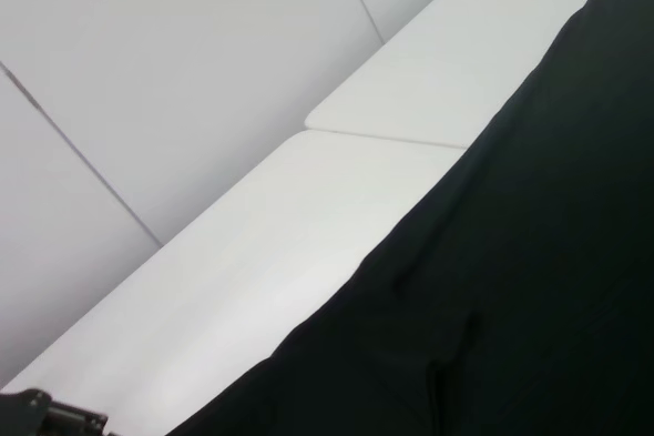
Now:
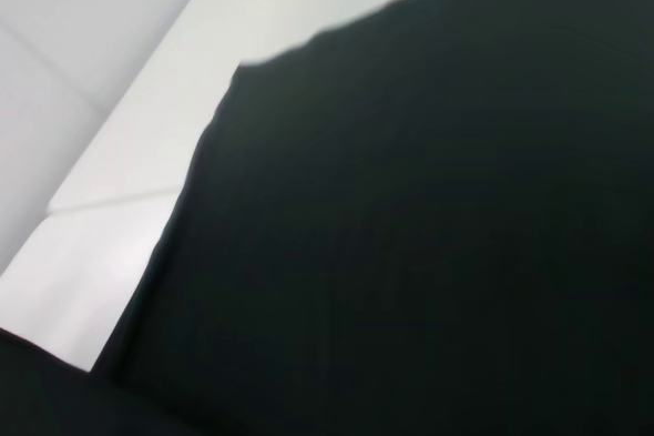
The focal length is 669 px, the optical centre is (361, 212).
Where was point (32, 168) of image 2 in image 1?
[300, 74]
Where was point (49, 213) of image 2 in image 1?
[307, 127]
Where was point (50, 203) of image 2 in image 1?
[310, 116]
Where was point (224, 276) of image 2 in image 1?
[541, 285]
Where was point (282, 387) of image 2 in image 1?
out of view
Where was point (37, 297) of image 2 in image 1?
[283, 216]
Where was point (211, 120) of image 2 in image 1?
[527, 78]
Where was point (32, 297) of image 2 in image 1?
[278, 214]
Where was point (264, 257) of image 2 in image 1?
[608, 283]
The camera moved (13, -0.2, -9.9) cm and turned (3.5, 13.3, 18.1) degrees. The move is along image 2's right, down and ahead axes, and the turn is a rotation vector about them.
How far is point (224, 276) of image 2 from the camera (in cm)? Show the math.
Same point in image 1: (541, 285)
Lens distortion: small
Corrected for the turn = (541, 285) rotated by (-3.5, -13.3, -18.1) degrees = (404, 289)
Disparity in x = 404 − 224 = 180 px
Pixels from centre = 404 − 361 = 43 px
Depth = (focal length × move right − pixels from centre × move ahead) ÷ disparity = (669 × 13 − 43 × (-9.9)) ÷ 180 = (8697 − (-425.7)) ÷ 180 = 9122.7 ÷ 180 = 50.7 cm
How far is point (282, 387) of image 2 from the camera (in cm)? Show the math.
Same point in image 1: out of view, so can't triangulate
Depth ≈ 40.2 cm
